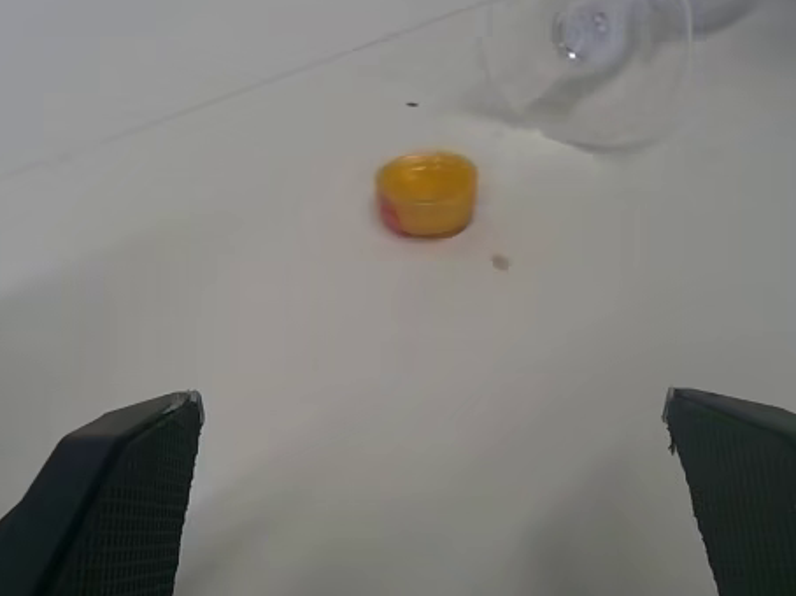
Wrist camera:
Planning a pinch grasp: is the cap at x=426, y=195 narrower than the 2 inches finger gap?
Yep.
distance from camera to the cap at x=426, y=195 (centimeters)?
20.2
